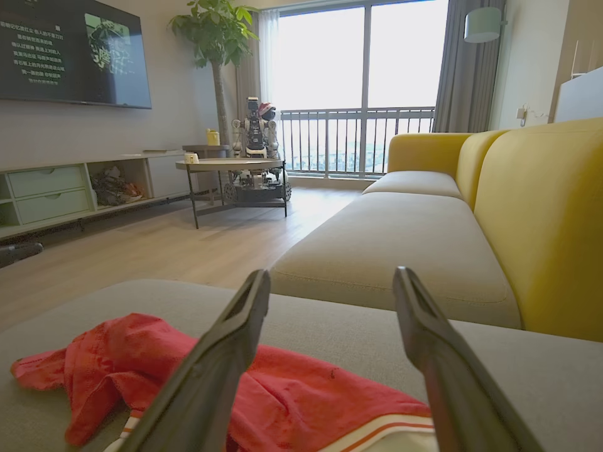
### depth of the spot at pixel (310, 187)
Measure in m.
About 4.069 m from the camera.

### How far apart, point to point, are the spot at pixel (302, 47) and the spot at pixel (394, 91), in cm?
Close to 128.2 cm.

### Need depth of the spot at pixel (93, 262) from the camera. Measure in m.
I'd say 1.811 m.

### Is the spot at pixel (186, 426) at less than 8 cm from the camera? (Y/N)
Y

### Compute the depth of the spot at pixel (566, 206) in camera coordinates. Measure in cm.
Depth: 49.4 cm.

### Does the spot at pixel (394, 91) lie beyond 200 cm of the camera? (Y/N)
Y

